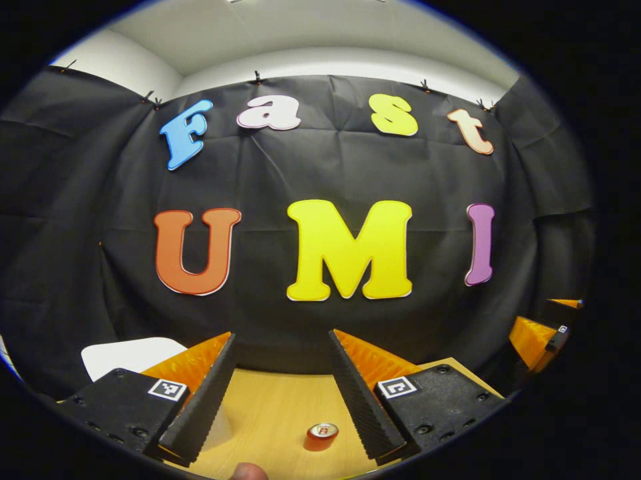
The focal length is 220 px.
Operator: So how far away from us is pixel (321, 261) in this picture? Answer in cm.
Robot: Approximately 55.7 centimetres.
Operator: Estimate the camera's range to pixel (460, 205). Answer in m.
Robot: Pixel (460, 205) sits about 0.553 metres away.
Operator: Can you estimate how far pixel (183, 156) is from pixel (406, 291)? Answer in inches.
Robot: Best guess: 35.6 inches.
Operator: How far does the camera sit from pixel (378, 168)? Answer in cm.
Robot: Roughly 59.8 centimetres.
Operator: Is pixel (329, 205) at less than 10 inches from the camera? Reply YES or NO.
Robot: NO
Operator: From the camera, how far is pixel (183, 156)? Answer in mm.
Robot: It's about 608 millimetres away.
